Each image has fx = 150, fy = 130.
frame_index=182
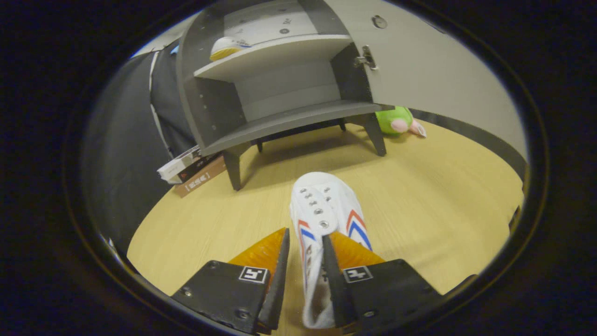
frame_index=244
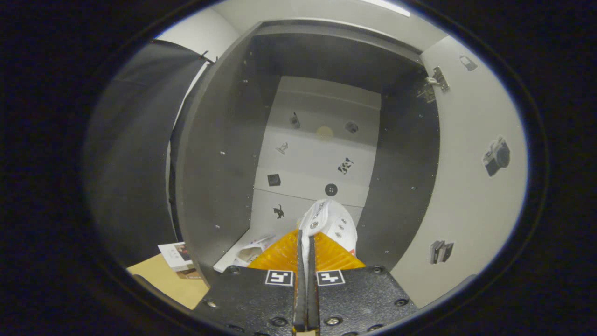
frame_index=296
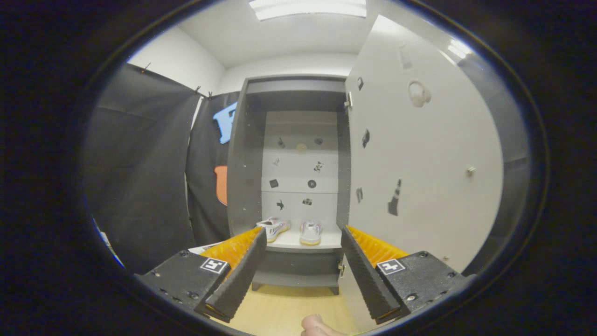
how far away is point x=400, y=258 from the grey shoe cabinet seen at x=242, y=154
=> The straight-line distance between the grey shoe cabinet seen at x=242, y=154 and point x=400, y=258 is 51.4 centimeters.
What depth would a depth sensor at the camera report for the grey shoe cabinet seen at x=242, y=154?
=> Measured from the camera, the grey shoe cabinet seen at x=242, y=154 is 48.3 centimeters away.
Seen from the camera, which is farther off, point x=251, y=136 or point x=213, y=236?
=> Of point x=251, y=136 and point x=213, y=236, the one sitting further away is point x=213, y=236.
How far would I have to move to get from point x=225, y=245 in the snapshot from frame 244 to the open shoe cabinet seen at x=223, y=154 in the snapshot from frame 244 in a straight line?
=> The segment joining point x=225, y=245 in the snapshot from frame 244 and the open shoe cabinet seen at x=223, y=154 in the snapshot from frame 244 has a length of 23.9 centimeters.
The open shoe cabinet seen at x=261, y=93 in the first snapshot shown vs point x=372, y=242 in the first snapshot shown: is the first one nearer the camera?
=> No.
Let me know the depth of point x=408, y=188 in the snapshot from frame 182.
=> Point x=408, y=188 in the snapshot from frame 182 is at a depth of 20.1 centimeters.
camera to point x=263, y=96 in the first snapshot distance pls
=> Point x=263, y=96 in the first snapshot sits 41.2 centimeters from the camera.
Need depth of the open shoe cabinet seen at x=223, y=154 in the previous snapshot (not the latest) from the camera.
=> The range from the camera to the open shoe cabinet seen at x=223, y=154 in the previous snapshot (not the latest) is 24.1 centimeters.
